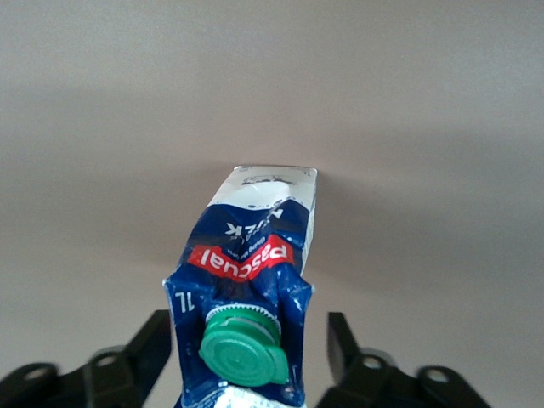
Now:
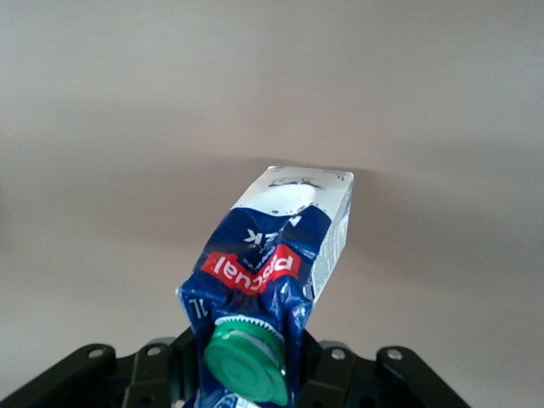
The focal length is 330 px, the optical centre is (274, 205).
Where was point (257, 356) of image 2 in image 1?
moved
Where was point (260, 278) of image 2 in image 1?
moved
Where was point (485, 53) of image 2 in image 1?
[462, 47]
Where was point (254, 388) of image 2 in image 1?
moved
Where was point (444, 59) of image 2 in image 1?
[414, 52]
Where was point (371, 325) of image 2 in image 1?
hidden
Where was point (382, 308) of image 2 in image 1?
hidden
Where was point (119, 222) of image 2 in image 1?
[29, 241]
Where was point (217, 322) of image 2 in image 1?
moved
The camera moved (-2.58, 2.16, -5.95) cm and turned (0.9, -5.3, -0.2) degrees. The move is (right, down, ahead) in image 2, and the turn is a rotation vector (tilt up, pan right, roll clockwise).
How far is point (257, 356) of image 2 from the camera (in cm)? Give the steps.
Same point in image 1: it moved, so can't triangulate
Depth by eye ≈ 11.8 cm
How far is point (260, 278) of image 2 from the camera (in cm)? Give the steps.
Same point in image 1: it moved, so can't triangulate
Depth by eye ≈ 14.3 cm
